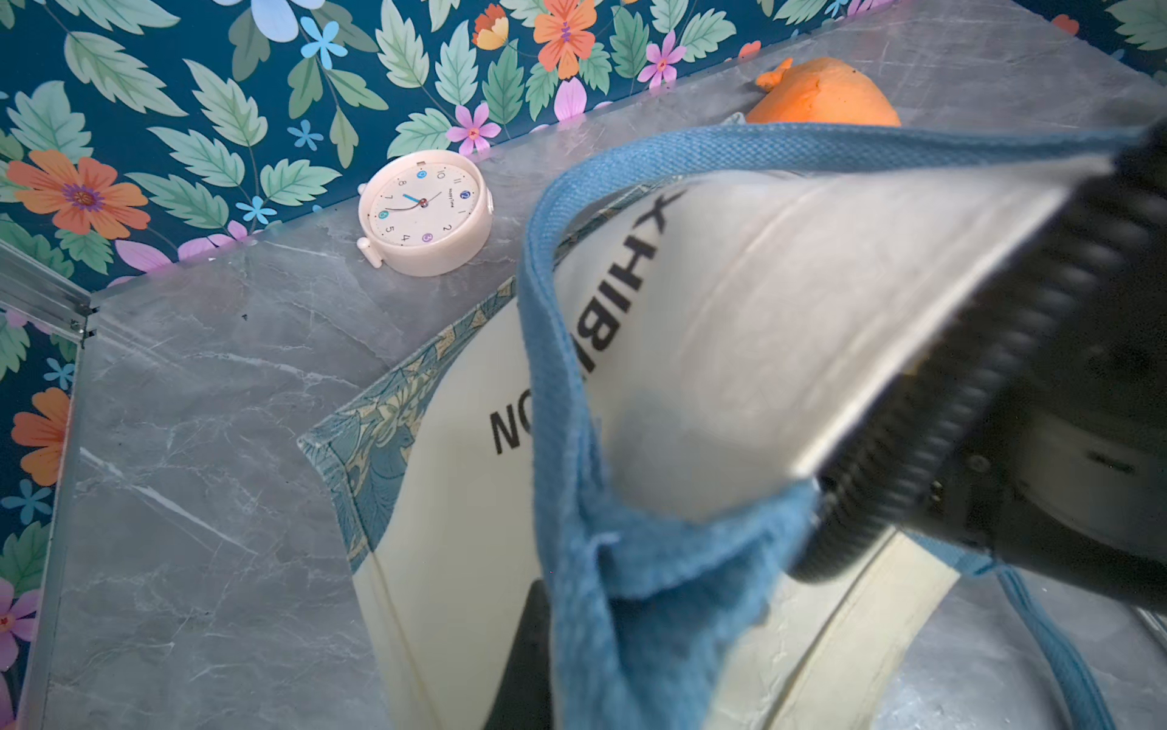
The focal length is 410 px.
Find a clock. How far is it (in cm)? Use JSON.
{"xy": [427, 204], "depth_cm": 40.2}
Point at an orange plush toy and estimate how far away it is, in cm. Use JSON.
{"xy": [820, 89], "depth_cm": 33.0}
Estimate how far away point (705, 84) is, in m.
0.502
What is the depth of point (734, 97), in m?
0.487
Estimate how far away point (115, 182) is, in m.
0.386
